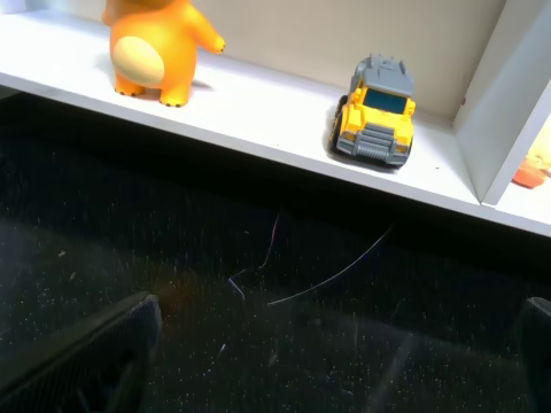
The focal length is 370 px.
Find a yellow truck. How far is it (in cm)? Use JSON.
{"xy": [373, 122], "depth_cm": 27.9}
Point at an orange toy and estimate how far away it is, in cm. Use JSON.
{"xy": [161, 28], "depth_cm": 28.6}
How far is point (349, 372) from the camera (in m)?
0.255
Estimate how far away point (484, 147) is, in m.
0.322
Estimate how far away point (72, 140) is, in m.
0.410
